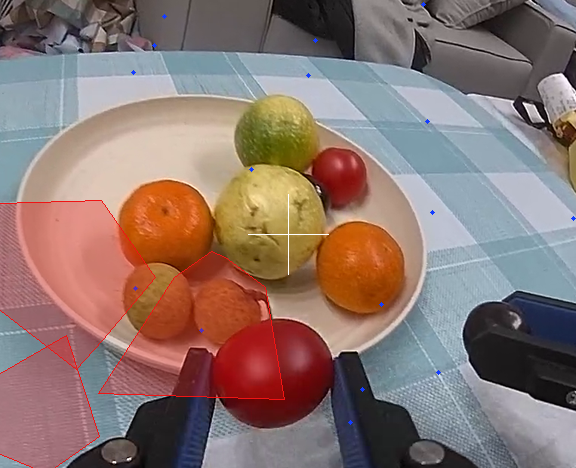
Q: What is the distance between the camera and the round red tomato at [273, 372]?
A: Seen from the camera, the round red tomato at [273, 372] lies at a depth of 4.3 inches.
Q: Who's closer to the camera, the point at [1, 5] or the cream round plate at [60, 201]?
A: In this photo, of the point at [1, 5] and the cream round plate at [60, 201], the one closer to the camera is the cream round plate at [60, 201].
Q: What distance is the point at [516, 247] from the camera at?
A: Along the camera's viewing axis, the point at [516, 247] is 11.5 inches out.
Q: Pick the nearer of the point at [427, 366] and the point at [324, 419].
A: Of the point at [427, 366] and the point at [324, 419], the one in front from the camera's view is the point at [324, 419].
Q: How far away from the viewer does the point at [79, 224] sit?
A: The depth at the point at [79, 224] is 8.2 inches.
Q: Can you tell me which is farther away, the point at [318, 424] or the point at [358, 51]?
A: Out of the point at [318, 424] and the point at [358, 51], the one further from the camera is the point at [358, 51].
